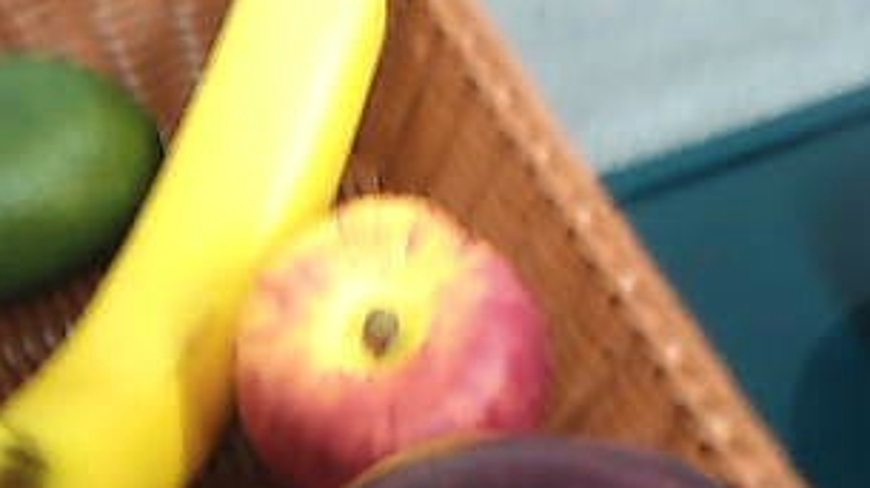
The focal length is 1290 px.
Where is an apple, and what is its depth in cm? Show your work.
Position in the image: (392, 335)
Endpoints: (238, 382), (525, 287)
Size in the image = √((525 − 238)² + (382 − 287)²) = 302 px
Real size ≈ 6.3 cm
Distance from the camera = focal length × real size ÷ size in the image = 1290 × 6.3 ÷ 302 = 26.9 cm
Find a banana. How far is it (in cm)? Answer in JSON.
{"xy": [55, 478], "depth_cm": 24.4}
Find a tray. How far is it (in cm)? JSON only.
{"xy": [771, 221], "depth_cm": 38.6}
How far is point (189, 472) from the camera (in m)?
0.287
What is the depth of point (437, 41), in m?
0.338
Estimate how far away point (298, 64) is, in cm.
31.6
